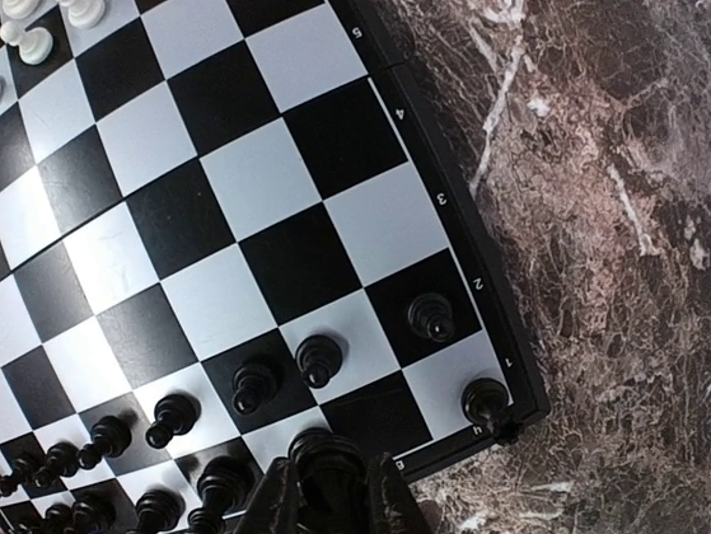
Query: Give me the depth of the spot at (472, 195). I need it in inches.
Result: 6.3
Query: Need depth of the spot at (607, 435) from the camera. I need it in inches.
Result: 6.8
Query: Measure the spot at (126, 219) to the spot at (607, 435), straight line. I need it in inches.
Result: 8.8
